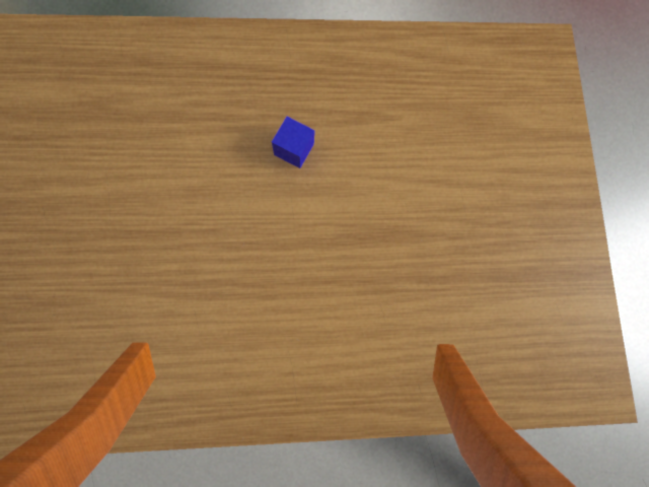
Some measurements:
> Measure the straight-line distance from the cube @ (293,142) to the spot at (469,115). Reply in plain English.
About 180 millimeters apart.
> How far off is the cube @ (293,142) from whoever took this picture? Reply in plain English.
It's roughly 306 millimeters from the lens.
> I'd like the distance from the camera to the spot at (469,115). Reply in plain English.
Depth: 351 millimeters.
> how far away is the spot at (330,391) from the camera in this shot
Reply in plain English.
Roughly 300 millimeters from the viewpoint.
> Estimate depth: the spot at (582,150). Reply in plain English.
352 millimeters from the camera.
> Can you tell how far the spot at (85,260) is from the camera? Reply in plain English.
306 millimeters from the camera.
